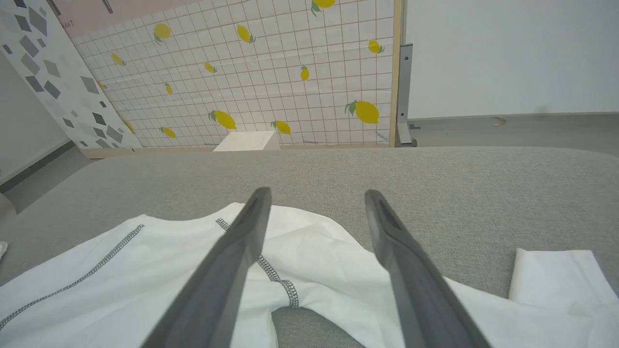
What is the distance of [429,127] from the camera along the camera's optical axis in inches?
40.51

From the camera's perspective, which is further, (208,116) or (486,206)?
(208,116)

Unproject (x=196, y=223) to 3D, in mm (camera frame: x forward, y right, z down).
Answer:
(299, -144, 64)

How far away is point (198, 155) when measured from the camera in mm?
479

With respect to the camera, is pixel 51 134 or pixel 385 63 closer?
pixel 385 63

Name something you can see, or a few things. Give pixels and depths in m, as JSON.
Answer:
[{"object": "lemon-patterned grid panel", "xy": [290, 72], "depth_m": 0.822}]

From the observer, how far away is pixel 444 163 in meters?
0.338

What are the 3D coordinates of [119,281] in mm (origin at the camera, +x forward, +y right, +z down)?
(249, -207, 117)

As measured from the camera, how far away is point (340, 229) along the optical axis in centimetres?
25.1

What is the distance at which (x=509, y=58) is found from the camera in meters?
0.805

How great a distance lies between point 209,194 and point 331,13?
0.630 metres

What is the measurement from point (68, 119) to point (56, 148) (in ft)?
1.955

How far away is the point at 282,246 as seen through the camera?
224 millimetres

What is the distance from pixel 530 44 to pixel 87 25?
160.2 cm

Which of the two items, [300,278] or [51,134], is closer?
[300,278]

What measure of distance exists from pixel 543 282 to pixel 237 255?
9.73 inches

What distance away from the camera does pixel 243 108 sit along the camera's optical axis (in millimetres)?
955

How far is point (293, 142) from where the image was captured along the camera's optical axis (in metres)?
1.001
